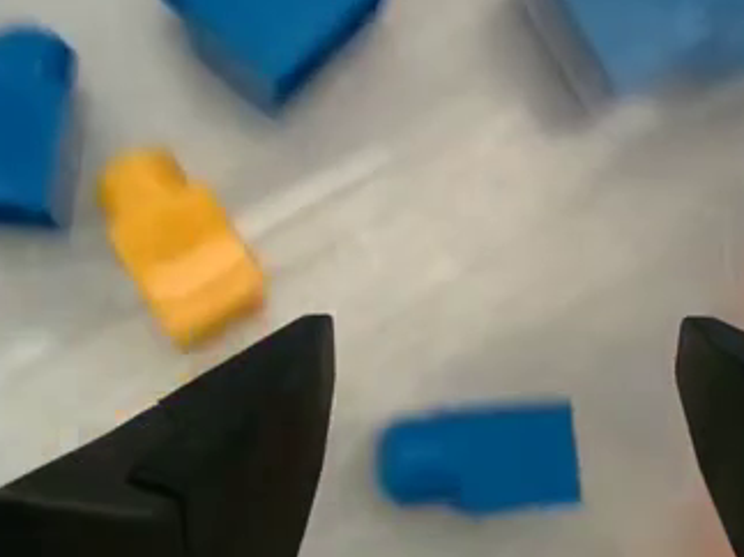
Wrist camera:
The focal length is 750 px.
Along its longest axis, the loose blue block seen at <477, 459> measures 6 centimetres.
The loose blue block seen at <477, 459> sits 22 centimetres from the camera.
